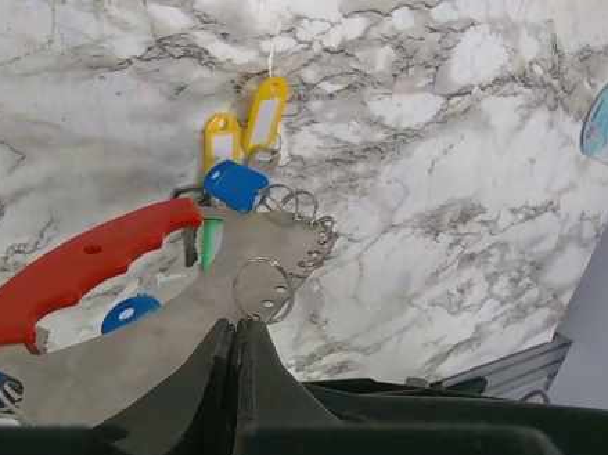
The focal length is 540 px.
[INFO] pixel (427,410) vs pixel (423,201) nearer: pixel (427,410)
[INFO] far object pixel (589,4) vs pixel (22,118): pixel (589,4)
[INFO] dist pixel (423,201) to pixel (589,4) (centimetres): 21.9
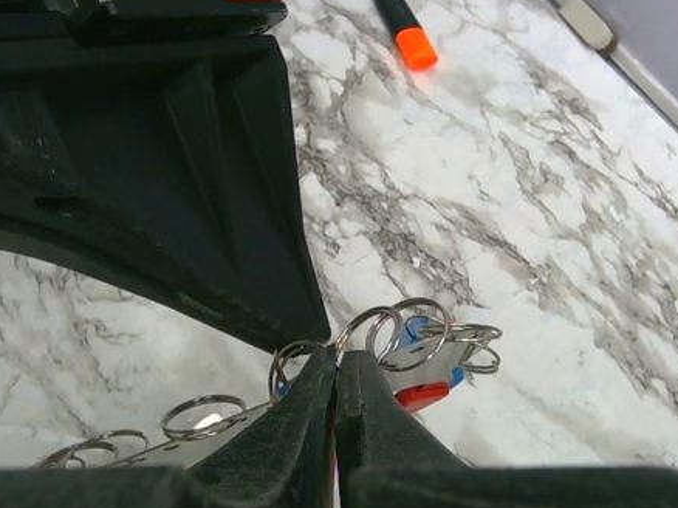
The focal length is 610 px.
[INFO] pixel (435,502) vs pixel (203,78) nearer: pixel (435,502)
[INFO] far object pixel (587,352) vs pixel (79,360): pixel (587,352)
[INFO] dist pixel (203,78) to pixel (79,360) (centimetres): 25.7
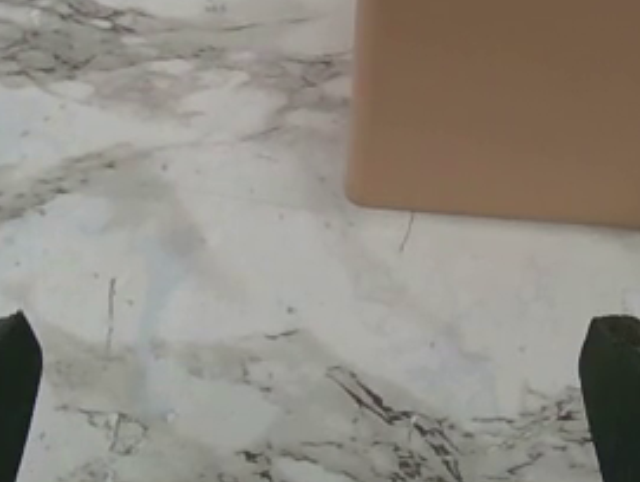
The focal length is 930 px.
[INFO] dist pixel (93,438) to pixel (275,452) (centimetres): 4.3
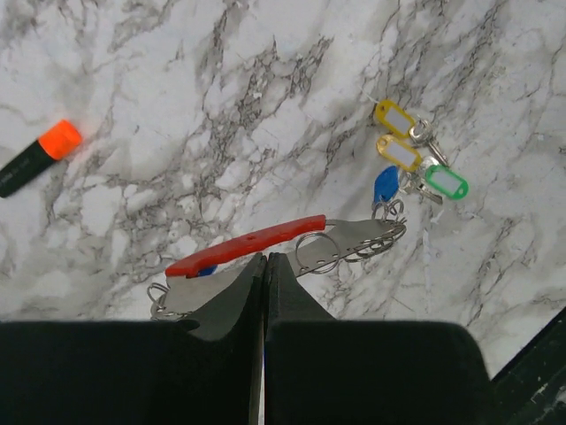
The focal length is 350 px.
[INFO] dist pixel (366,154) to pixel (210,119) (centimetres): 16.1
